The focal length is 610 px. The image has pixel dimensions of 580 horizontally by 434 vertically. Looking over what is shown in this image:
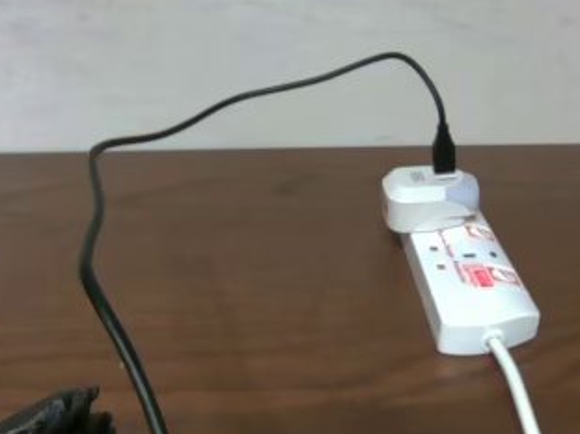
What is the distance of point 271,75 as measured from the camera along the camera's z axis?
59.2 centimetres

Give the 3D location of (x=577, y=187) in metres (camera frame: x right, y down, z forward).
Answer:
(0.260, -0.027, 0.517)

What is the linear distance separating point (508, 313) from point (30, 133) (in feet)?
1.590

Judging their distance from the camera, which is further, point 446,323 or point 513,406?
point 446,323

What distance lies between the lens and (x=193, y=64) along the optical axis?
0.587 m

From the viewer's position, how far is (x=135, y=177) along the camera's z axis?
1.886 feet

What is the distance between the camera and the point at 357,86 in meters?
0.597

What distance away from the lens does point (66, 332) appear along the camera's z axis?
0.386m

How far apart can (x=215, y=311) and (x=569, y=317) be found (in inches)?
8.85

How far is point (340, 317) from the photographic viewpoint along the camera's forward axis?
379mm

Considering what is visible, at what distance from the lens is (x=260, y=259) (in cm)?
44.3

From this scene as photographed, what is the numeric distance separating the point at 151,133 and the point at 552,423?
461 mm

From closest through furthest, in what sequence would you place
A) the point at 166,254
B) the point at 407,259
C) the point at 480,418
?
the point at 480,418 → the point at 407,259 → the point at 166,254

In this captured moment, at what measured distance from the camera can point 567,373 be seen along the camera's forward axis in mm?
320

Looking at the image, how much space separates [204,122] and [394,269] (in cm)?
27.9

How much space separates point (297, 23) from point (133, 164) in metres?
0.204

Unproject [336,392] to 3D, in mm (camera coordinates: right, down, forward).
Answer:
(26, 94, 325)

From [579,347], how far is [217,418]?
210mm

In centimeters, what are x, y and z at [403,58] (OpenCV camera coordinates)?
(11.2, -15.4, 58.0)

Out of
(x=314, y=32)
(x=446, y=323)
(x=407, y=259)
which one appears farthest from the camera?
(x=314, y=32)

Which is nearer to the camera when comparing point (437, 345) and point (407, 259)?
point (437, 345)

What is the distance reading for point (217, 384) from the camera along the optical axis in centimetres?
33.7

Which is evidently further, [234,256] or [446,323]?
[234,256]
